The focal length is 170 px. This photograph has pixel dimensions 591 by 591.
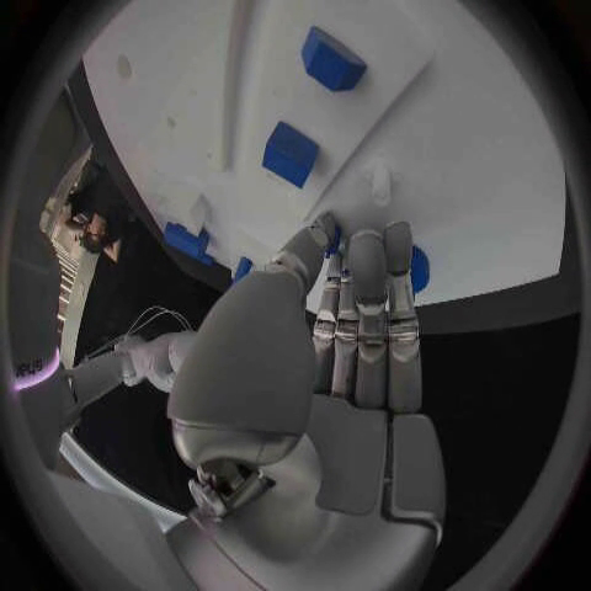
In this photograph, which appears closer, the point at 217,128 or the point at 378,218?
the point at 217,128

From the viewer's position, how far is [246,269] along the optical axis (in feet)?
0.66

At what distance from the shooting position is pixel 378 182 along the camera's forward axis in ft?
0.24

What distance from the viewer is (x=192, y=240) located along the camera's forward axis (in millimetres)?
192

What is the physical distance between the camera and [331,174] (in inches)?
3.31

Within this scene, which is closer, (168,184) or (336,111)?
(336,111)

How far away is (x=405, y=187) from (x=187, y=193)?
182 millimetres

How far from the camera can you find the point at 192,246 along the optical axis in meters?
0.20

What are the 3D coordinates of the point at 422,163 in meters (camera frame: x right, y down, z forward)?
(0.063, -0.054, 0.060)

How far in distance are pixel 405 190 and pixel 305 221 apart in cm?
7.6

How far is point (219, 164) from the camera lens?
0.309 ft

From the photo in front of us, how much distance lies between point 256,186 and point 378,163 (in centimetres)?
8.3

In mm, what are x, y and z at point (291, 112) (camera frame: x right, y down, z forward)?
(-3, -70, 62)

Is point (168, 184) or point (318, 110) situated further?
point (168, 184)

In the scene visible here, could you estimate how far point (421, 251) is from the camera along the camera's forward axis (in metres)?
0.10

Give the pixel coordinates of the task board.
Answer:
(482,148)

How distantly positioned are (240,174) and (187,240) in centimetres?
13.6

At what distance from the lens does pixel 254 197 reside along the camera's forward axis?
123mm
